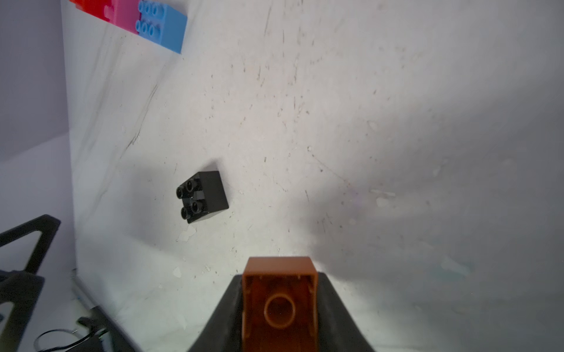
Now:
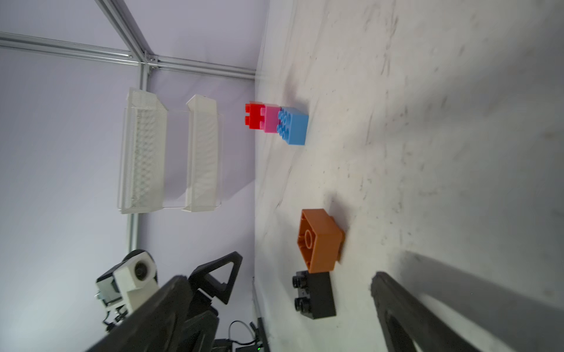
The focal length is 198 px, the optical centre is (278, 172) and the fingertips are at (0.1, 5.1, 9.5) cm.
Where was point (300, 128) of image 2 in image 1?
[176, 28]
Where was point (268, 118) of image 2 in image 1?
[122, 6]
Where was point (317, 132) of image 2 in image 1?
[202, 34]
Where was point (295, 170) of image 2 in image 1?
[163, 87]
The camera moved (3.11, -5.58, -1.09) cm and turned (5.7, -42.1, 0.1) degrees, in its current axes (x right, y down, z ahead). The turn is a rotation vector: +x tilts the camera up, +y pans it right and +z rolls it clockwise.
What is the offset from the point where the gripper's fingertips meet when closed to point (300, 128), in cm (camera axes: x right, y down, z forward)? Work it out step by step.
In image 1: (176, 28)
Lens distortion: small, but non-square pixels can throw off triangulation
Depth ≈ 21.6 cm
Right of the camera ≈ 2.4 cm
Down from the camera ≈ -4.5 cm
Offset = (right, down, depth) − fingertips = (2.4, -4.5, 21.6) − (0.1, 5.1, 9.5) = (2.3, -9.6, 12.1) cm
Is that point where the fingertips would close? no
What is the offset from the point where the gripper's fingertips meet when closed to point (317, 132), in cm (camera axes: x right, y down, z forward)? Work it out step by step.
In image 1: (202, 34)
Lens distortion: small, but non-square pixels can throw off triangulation
Depth ≈ 18.8 cm
Right of the camera ≈ 3.8 cm
Down from the camera ≈ -3.5 cm
Offset = (right, down, depth) − fingertips = (3.8, -3.5, 18.8) − (0.1, 5.1, 9.5) = (3.7, -8.6, 9.3) cm
Is that point where the fingertips would close? no
